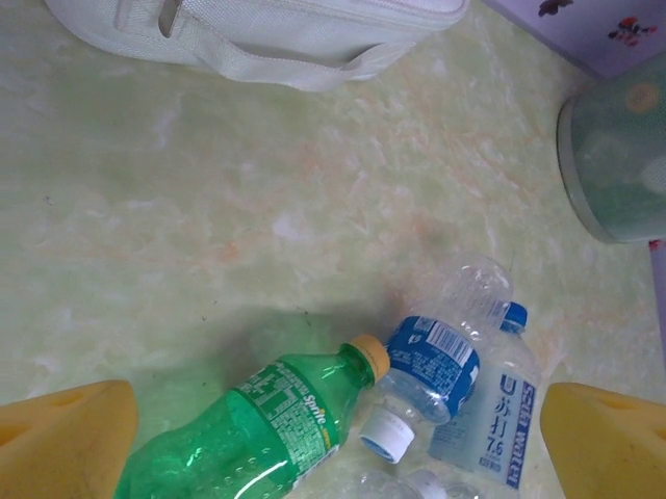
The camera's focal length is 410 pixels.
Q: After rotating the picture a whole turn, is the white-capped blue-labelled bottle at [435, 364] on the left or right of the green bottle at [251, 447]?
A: right
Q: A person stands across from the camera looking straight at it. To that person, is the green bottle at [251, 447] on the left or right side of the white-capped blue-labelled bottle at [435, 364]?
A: right
